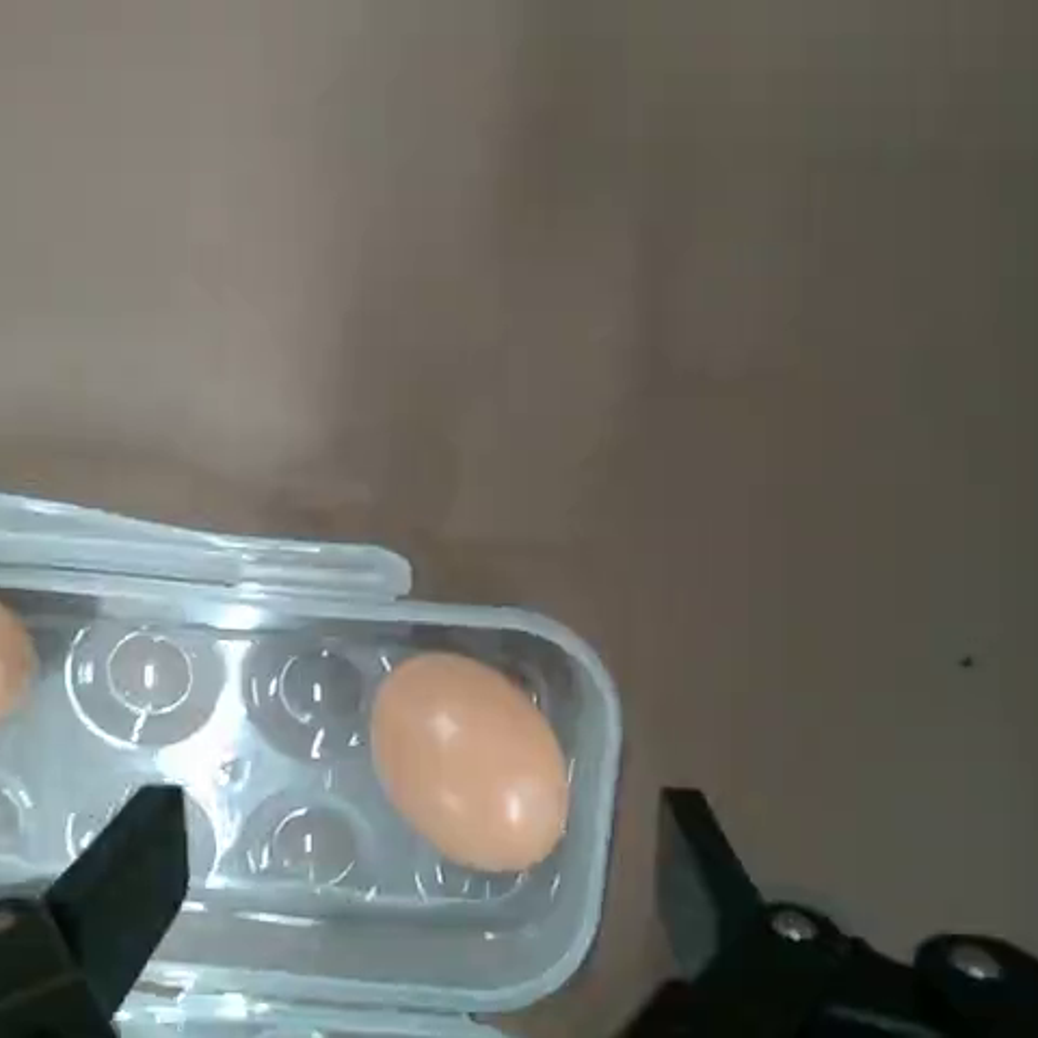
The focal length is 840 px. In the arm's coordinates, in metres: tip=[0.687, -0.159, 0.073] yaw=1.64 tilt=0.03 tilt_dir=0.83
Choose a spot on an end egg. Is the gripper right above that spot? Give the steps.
End egg: pixel (468, 760)
Spot straight below the gripper: (434, 726)
Offset right in the image: about 0.007 m
Offset up in the image: about -0.008 m
Image right, in the arm's axes = (cos(yaw), sin(yaw)) = (cos(1.64), sin(1.64)) = (-0.069, 0.998)
Image up, in the arm's axes = (-sin(yaw), cos(yaw)) = (-0.998, -0.069)
Move = offset right * image right + offset up * image up = 0.007 * (-0.069, 0.998) + (-0.008) * (-0.998, -0.069) = (0.008, 0.008) m
Target = tip + move = (0.687, -0.159) + (0.008, 0.008) = (0.695, -0.151) m
Length of the move = sqrt(0.008^2 + 0.008^2) = 0.011 m
Lined up (within 0.02 m)? 0.011 < 0.02, so yes
